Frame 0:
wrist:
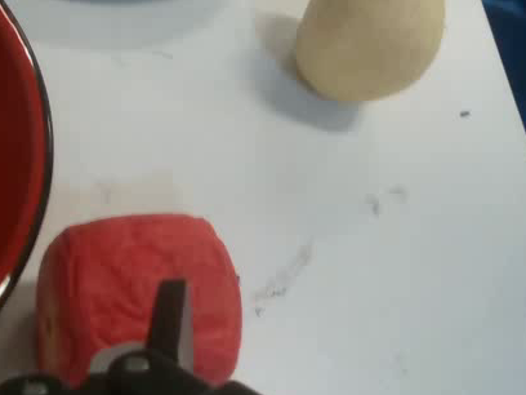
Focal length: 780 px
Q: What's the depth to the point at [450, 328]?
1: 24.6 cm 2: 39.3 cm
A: 2: 39.3 cm
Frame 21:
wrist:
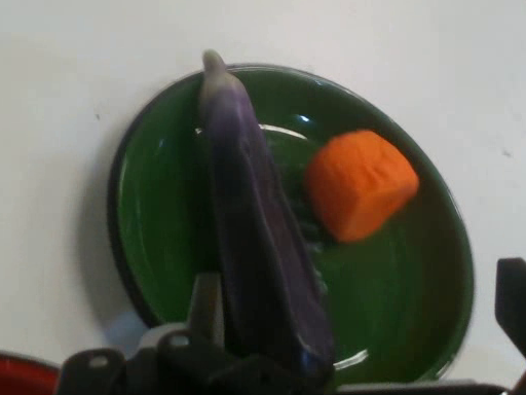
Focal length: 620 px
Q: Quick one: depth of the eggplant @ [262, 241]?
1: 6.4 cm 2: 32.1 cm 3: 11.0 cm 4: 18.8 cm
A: 2: 32.1 cm
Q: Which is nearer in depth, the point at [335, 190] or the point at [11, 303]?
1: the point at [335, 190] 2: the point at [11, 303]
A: 2: the point at [11, 303]
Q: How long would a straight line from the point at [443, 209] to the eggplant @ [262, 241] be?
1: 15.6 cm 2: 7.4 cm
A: 1: 15.6 cm
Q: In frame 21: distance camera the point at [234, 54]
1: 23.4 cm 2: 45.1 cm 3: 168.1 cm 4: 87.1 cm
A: 2: 45.1 cm
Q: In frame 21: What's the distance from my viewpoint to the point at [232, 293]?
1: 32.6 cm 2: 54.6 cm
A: 1: 32.6 cm
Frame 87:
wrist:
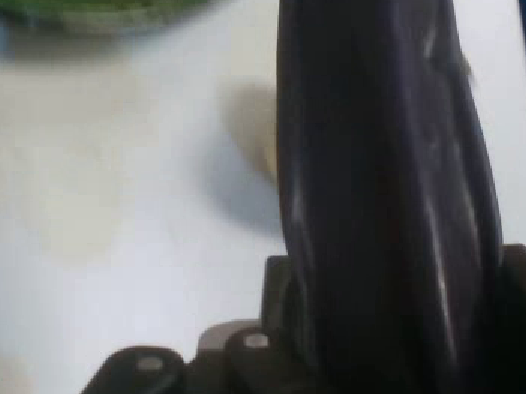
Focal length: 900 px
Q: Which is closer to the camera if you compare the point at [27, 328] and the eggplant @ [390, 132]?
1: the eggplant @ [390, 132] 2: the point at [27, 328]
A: 1: the eggplant @ [390, 132]
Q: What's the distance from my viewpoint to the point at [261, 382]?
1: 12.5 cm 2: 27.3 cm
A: 1: 12.5 cm
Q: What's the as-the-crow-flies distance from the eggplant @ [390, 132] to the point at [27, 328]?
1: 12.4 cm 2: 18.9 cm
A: 2: 18.9 cm
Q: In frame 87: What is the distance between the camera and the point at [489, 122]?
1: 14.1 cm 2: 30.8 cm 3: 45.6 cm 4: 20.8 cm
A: 3: 45.6 cm
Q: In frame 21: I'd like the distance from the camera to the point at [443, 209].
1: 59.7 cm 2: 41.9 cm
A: 2: 41.9 cm
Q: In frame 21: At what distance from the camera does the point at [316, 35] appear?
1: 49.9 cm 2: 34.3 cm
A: 1: 49.9 cm
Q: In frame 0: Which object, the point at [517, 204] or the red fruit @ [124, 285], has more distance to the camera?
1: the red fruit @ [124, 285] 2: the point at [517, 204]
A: 2: the point at [517, 204]
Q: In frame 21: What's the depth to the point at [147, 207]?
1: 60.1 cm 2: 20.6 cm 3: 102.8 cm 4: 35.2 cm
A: 4: 35.2 cm
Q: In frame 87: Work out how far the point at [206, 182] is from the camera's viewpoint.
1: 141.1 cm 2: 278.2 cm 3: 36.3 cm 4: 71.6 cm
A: 3: 36.3 cm
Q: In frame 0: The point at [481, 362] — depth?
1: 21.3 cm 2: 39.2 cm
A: 2: 39.2 cm
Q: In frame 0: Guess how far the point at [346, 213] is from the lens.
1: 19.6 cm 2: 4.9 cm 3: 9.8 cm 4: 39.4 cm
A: 4: 39.4 cm
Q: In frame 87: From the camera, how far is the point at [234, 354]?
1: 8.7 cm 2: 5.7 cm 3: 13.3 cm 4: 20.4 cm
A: 3: 13.3 cm
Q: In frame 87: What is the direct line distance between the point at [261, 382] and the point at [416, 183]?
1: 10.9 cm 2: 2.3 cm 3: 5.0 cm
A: 3: 5.0 cm
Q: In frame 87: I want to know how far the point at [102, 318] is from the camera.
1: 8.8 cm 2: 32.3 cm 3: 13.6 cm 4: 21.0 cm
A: 2: 32.3 cm
